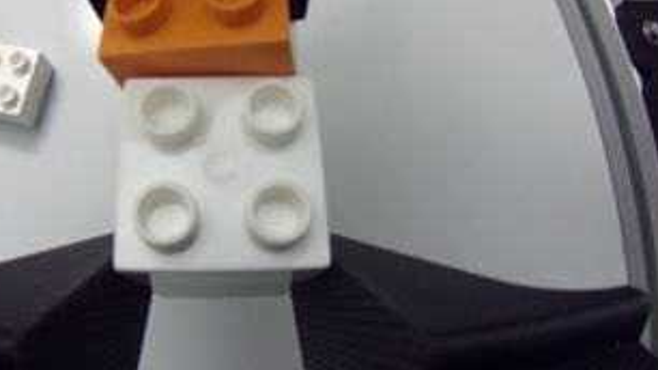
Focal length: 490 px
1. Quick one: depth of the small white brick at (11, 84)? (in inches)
approximately 6.8 in
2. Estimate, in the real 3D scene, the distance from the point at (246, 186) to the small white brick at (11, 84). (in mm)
approximately 162 mm
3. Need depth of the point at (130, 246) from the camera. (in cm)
approximately 6.6 cm
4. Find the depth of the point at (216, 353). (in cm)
approximately 18.9 cm
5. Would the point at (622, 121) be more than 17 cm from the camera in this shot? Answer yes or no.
yes
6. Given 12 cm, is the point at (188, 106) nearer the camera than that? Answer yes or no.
yes
